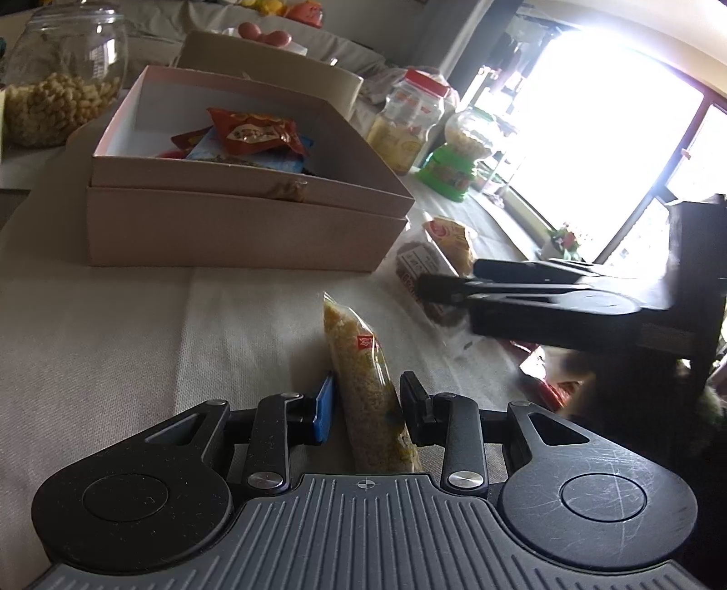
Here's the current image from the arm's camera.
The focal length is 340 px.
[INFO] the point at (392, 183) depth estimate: 0.234 m
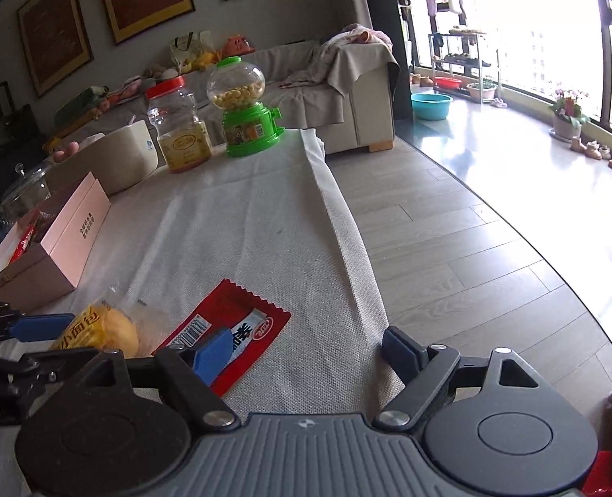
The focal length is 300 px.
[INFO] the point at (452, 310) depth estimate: 0.750 m
